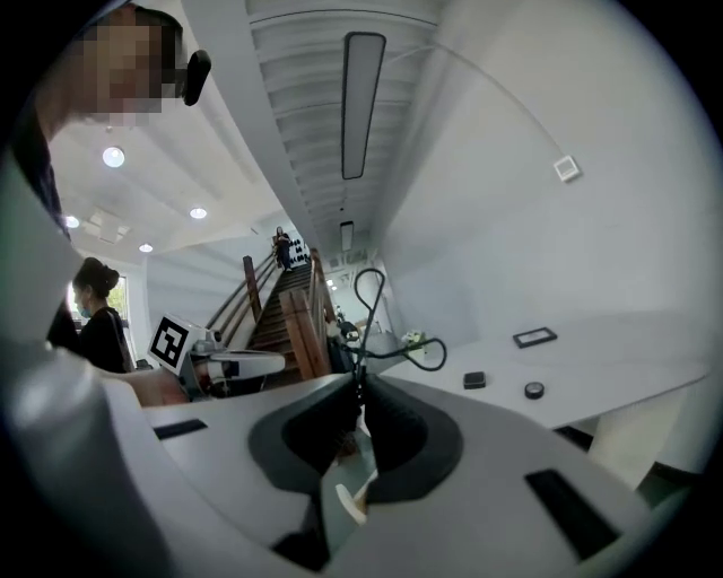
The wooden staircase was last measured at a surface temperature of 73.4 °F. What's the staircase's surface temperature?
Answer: The staircase's surface temperature is 73.4 °F.
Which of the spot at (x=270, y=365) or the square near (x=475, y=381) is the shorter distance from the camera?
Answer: spot at (x=270, y=365)
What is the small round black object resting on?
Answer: The small round black object is resting on the white table.
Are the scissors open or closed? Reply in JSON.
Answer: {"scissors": "open"}
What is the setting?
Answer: a bright indoor room with a staircase
